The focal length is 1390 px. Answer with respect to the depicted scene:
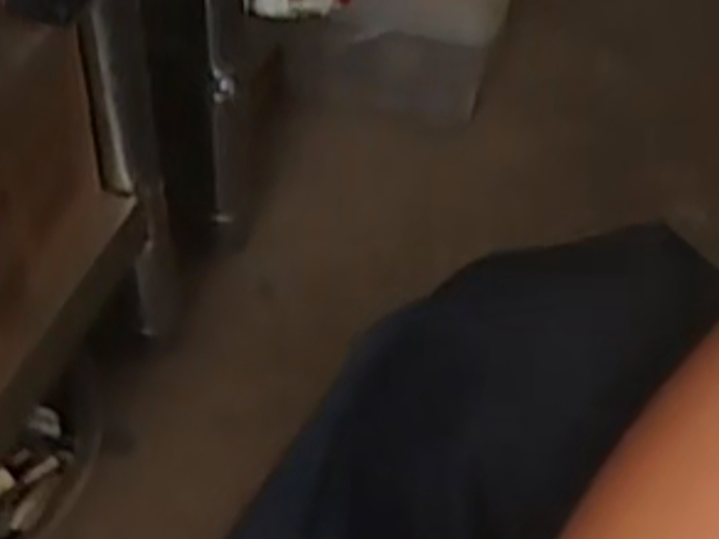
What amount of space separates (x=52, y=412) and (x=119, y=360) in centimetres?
7.4

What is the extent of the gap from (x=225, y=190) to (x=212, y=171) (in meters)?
0.031

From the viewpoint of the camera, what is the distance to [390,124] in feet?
3.959

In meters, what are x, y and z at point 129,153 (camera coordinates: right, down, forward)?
(-0.151, -0.076, 0.905)

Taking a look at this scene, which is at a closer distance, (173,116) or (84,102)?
(84,102)

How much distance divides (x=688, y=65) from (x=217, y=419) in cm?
54.4

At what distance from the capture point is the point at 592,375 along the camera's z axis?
1.217ft

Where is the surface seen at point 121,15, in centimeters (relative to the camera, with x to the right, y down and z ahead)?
(-14.6, -15.6, 84.8)

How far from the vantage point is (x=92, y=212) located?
88.4 centimetres

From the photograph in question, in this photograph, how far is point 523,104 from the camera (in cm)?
124.5

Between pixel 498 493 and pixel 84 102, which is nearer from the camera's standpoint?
pixel 498 493

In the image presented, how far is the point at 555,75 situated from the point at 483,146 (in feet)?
0.282

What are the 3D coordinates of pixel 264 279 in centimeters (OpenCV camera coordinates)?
(-7.4, 0.8, 108.8)

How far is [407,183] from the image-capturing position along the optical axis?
1.229m

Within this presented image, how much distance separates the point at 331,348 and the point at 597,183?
1.169 feet

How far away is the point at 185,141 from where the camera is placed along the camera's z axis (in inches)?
39.45

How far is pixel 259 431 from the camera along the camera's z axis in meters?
1.015

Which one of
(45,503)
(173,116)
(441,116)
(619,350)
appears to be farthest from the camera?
(441,116)

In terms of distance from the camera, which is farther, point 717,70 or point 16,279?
point 717,70

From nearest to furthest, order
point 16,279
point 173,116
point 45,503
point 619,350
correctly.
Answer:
point 619,350 < point 16,279 < point 45,503 < point 173,116

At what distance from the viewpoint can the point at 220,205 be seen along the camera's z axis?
3.534 ft

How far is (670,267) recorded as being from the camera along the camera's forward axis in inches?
15.61

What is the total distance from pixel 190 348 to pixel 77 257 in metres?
0.167
